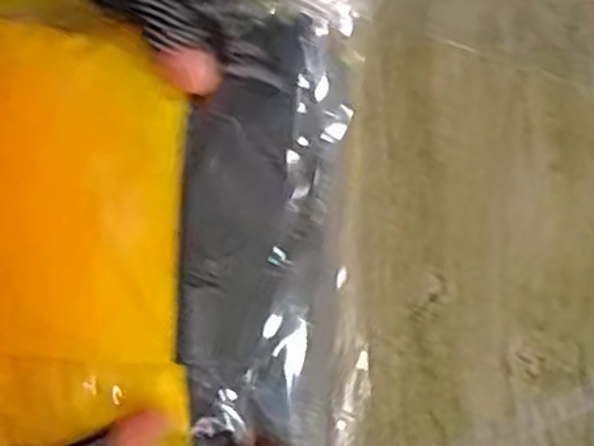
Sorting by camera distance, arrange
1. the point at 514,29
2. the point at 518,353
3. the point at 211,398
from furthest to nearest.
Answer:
the point at 514,29 → the point at 518,353 → the point at 211,398

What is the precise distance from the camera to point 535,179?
49.6 centimetres

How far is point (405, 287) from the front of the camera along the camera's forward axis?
0.472 metres

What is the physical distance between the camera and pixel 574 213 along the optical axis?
0.492 metres

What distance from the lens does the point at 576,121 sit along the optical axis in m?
0.506

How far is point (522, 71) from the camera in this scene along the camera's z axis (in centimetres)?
51.3

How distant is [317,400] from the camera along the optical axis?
39.5cm

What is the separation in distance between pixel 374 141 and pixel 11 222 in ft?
0.674

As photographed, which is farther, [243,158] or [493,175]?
[493,175]

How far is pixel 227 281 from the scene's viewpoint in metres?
0.386

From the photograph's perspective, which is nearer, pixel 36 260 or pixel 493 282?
pixel 36 260

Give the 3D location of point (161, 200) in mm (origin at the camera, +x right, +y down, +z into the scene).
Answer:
(-62, -10, 392)

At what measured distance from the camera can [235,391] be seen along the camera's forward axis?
15.09 inches

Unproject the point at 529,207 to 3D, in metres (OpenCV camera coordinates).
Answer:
(0.129, -0.008, 0.491)

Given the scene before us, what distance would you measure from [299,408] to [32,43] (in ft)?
0.711

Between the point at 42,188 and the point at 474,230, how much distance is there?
0.234 m

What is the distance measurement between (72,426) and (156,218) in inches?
4.20

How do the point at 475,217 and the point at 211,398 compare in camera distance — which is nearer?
the point at 211,398

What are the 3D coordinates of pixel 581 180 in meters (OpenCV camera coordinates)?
(0.159, -0.023, 0.497)

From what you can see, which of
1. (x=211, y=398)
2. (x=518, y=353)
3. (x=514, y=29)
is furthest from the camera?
(x=514, y=29)

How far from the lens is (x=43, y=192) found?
0.406 metres

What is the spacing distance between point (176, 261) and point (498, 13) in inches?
10.07

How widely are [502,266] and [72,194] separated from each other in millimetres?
236
